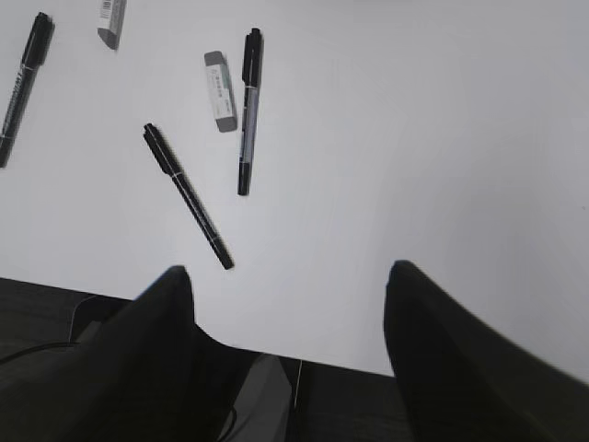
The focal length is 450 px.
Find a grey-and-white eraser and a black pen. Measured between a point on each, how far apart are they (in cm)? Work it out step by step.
Grey-and-white eraser: at (217, 73), depth ~ 37.3 cm
Black pen: at (152, 135), depth ~ 37.7 cm
Difference in the image plane ~ 7.5 cm
Depth difference = 37.7 - 37.3 = 0.4 cm
Total distance = sqrt(difference in the image plane**2 + depth difference**2) = sqrt(7.5**2 + 0.4**2) = 7.5 cm
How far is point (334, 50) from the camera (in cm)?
37.6
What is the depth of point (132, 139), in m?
0.39
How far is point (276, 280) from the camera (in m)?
0.38
